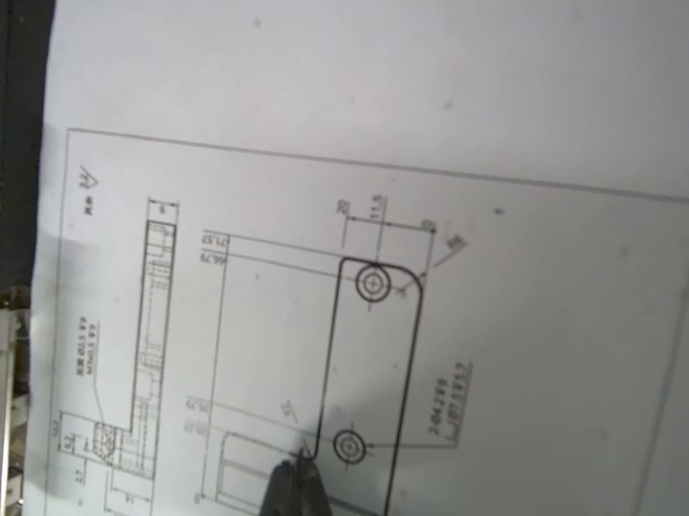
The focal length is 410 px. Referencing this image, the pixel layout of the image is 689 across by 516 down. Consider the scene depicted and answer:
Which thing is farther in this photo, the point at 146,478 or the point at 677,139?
the point at 146,478

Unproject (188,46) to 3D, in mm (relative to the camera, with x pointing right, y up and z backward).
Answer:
(-37, 46, -93)

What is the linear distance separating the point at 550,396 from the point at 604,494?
0.065 feet

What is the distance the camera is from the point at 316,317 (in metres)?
0.093

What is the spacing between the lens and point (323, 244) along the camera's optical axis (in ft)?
0.300

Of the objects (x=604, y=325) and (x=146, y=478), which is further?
(x=146, y=478)

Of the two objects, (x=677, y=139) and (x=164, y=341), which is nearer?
(x=677, y=139)

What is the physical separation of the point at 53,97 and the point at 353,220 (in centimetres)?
8.5

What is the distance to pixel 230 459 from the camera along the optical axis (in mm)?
99

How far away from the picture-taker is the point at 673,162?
0.259 feet

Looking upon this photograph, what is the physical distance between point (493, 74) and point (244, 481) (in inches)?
3.95

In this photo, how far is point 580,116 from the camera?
0.081 m

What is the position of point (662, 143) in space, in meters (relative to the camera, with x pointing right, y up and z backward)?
(0.054, 0.019, -0.079)

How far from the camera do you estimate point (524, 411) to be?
3.44 inches

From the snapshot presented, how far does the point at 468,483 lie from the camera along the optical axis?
0.090 meters

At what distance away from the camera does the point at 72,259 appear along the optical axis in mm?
104

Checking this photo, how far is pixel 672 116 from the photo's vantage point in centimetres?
7.9

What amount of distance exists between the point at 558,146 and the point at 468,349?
0.040 meters

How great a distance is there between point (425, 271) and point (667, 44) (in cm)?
5.4

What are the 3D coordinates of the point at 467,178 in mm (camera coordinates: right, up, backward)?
(23, 15, -85)
